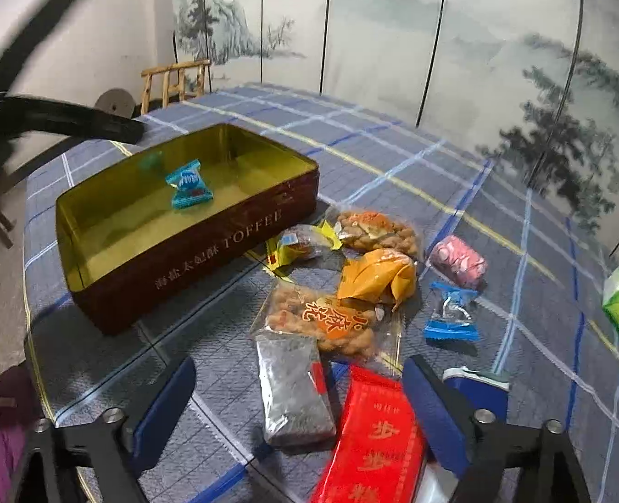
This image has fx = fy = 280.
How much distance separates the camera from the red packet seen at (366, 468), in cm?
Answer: I'd estimate 11.6 cm.
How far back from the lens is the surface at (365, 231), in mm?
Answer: Maybe 243 mm.
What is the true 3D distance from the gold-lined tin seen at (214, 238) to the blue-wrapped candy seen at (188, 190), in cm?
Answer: About 11.0 cm apart.
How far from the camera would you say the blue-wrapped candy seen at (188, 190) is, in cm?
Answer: Around 27.8 cm.
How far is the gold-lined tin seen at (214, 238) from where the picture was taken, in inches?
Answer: About 8.0 in from the camera.
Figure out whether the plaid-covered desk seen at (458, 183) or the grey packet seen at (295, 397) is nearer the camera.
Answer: It's the grey packet.
